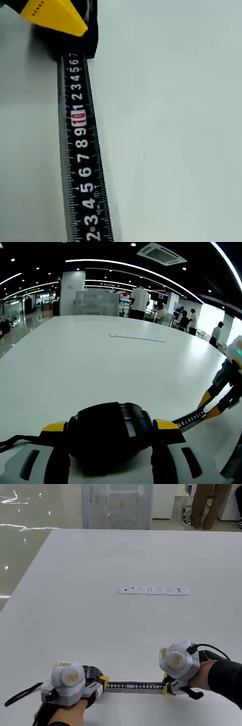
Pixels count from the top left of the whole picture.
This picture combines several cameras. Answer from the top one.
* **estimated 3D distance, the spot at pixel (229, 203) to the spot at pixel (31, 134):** 0.160 m
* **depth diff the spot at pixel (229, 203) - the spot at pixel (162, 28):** -0.098 m
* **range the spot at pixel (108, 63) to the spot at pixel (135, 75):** 0.027 m
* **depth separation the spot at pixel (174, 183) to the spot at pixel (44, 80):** 0.037 m
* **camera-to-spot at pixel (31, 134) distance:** 0.153 m
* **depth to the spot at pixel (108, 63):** 0.197 m
